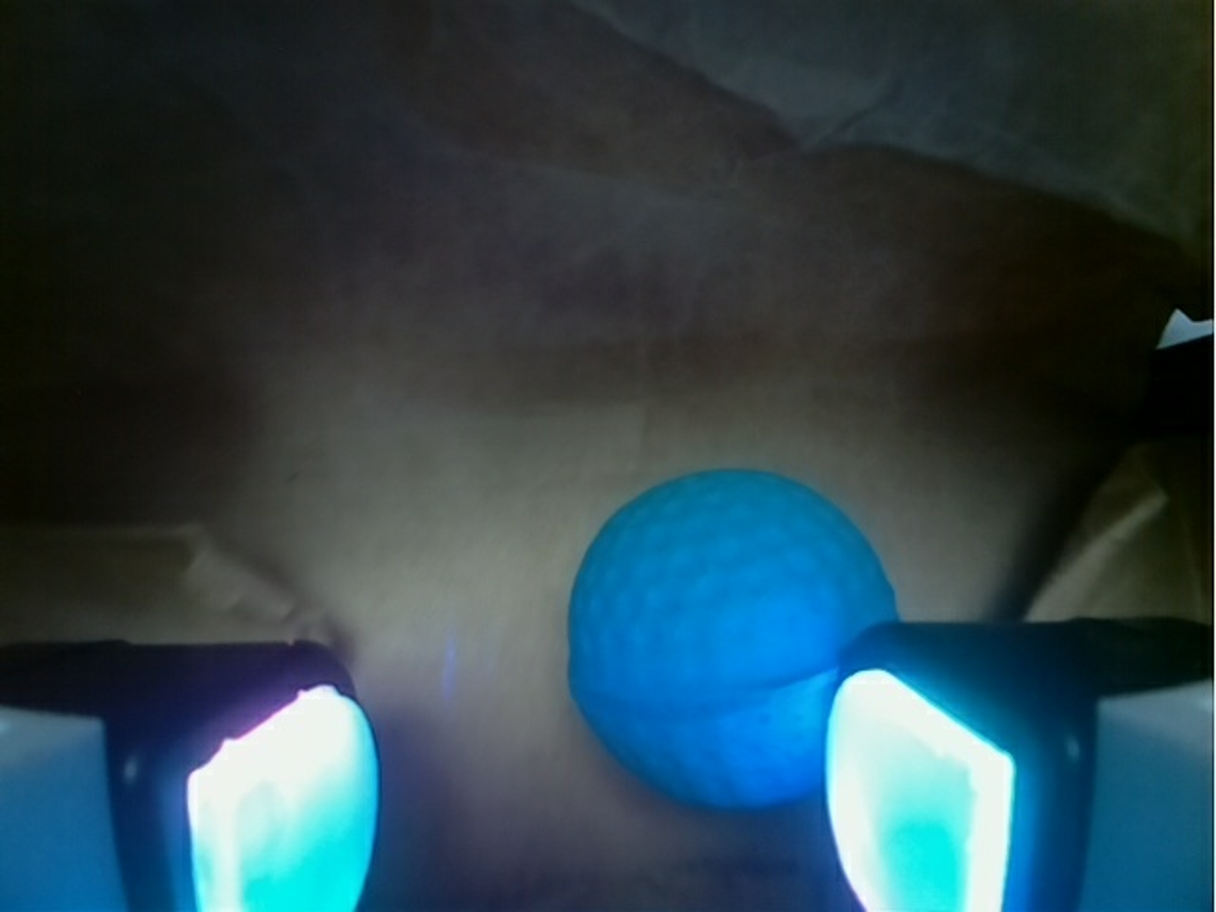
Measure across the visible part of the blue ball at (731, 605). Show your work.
True size ≈ 4.0 cm
Opposite edges: (651, 783), (789, 480)
Size in pixels = √((789 − 651)² + (783 − 480)²) = 333 px
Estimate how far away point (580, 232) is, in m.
0.086
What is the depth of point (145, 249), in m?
0.078
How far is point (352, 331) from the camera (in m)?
0.092
